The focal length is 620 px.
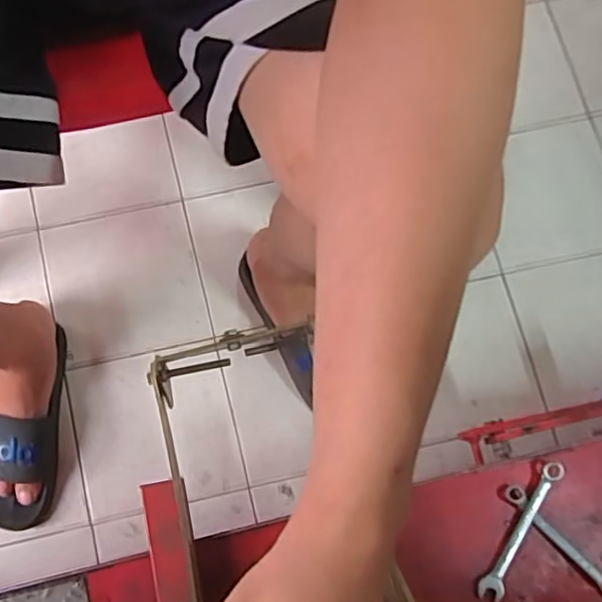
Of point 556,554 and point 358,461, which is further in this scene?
point 556,554

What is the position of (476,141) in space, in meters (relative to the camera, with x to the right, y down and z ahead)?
(0.066, -0.059, 0.258)

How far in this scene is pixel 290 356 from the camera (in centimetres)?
76.6

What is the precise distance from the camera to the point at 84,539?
704mm

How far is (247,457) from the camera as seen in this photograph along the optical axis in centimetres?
76.1

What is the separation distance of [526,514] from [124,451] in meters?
0.458

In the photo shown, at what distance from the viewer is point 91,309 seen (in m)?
0.797

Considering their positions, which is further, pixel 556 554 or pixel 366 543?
pixel 556 554

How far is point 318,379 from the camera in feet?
0.851

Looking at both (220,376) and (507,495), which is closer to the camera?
(507,495)

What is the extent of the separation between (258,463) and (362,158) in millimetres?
565

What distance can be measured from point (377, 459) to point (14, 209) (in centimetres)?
74.3

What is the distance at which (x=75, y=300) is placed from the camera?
2.620 ft

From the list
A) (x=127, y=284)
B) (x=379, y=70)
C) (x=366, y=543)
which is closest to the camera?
(x=366, y=543)

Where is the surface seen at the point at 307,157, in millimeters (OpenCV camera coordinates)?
(1, -73, 342)

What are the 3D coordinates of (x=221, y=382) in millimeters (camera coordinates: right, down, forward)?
(-106, 109, 786)

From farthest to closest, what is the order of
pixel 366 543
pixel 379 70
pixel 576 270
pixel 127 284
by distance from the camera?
pixel 576 270
pixel 127 284
pixel 379 70
pixel 366 543

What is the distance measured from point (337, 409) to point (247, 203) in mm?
642

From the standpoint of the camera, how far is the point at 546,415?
674mm

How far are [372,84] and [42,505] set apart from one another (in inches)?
25.02

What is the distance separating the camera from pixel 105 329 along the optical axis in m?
0.786

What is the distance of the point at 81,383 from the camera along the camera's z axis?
29.92 inches

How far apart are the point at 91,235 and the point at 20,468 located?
32.4cm
